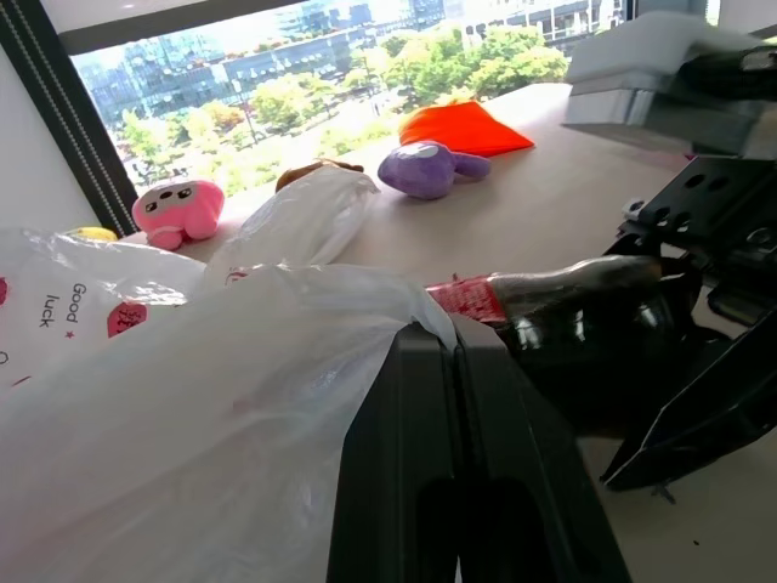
[request] To reach the plastic bag at [284, 358], which vertical direction in the picture must the pink toy at [174, 213] travel?
[reply] Down.
[request] Does the pink toy at [174, 213] measure narrower than 5 centimetres?
[reply] No.
[request] which direction does the pink toy at [174, 213] have to move sideways to be centered in the pic?
[reply] Right.
[request] Which is it for the pink toy at [174, 213] to reach the plastic bag at [284, 358]: farther from the camera, or closer to it?
[reply] Closer.
